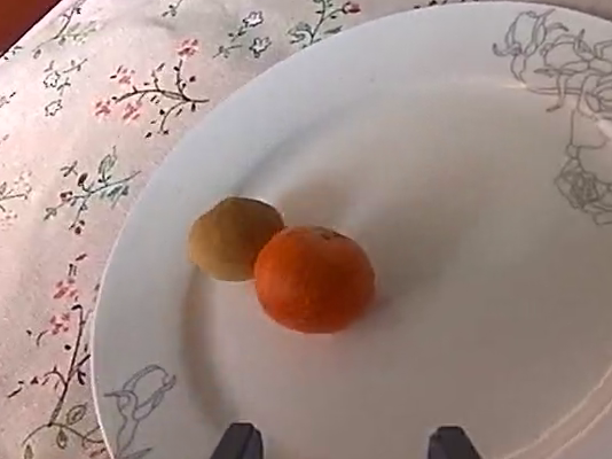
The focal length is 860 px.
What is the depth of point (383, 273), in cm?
25.3
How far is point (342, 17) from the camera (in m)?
0.333
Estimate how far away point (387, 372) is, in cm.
23.2
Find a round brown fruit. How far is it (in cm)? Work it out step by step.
Location: (230, 236)
Opposite edges: (207, 273), (254, 200)
Apparent span = √((254 - 207)² + (273 - 200)²) = 87 px
Actual span ≈ 2.6 cm
Distance from the camera = focal length × actual span / apparent span = 860 × 2.6 / 87 = 25.7 cm
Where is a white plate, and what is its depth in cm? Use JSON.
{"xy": [555, 201], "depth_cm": 24.5}
